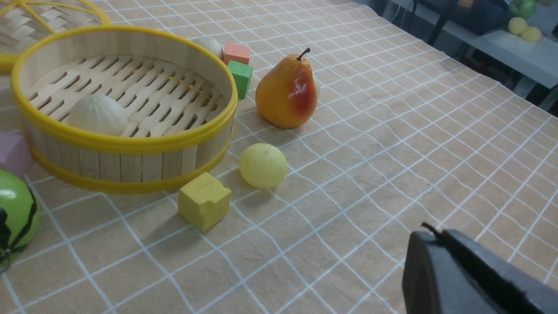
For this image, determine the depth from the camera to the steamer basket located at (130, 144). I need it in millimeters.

350 millimeters.

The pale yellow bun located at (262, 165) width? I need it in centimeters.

5.6 centimeters.

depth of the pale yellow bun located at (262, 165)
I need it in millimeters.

422 millimeters.

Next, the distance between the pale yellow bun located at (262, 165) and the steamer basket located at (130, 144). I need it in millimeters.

136 millimeters.

